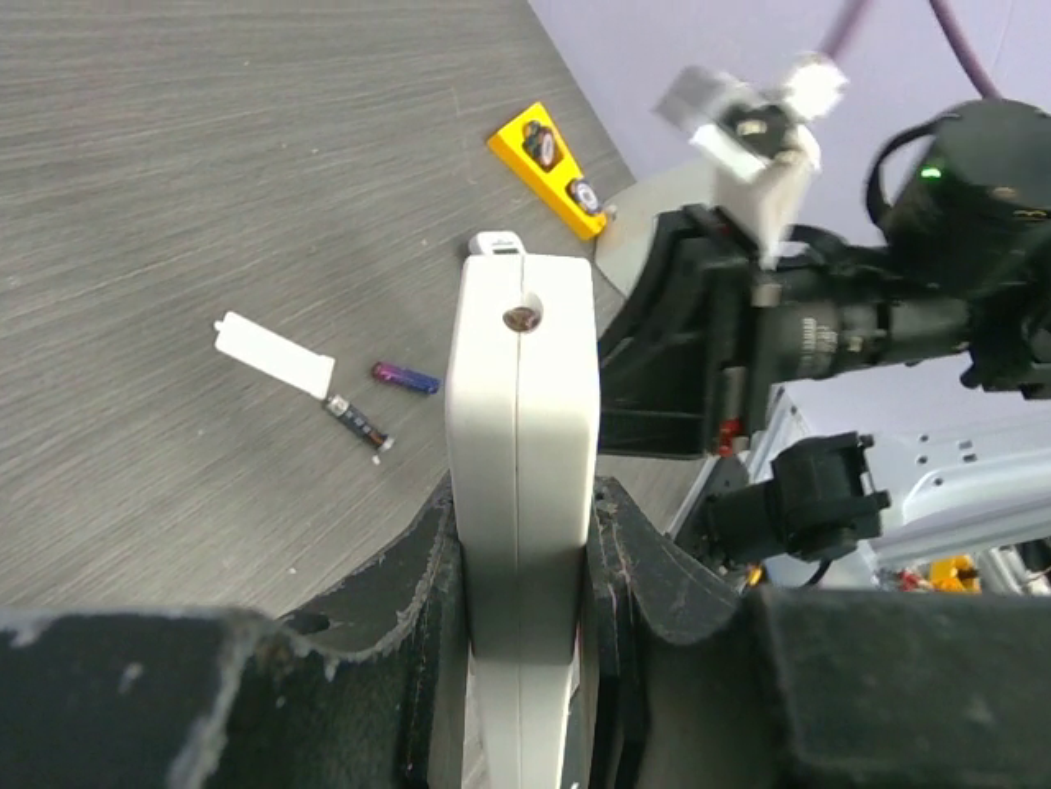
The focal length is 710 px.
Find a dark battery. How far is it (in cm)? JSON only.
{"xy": [347, 415], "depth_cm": 38.9}
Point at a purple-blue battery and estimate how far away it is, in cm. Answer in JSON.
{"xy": [391, 373], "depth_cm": 42.1}
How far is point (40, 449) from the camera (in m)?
0.282
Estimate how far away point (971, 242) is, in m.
0.262
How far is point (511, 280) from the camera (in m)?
0.104
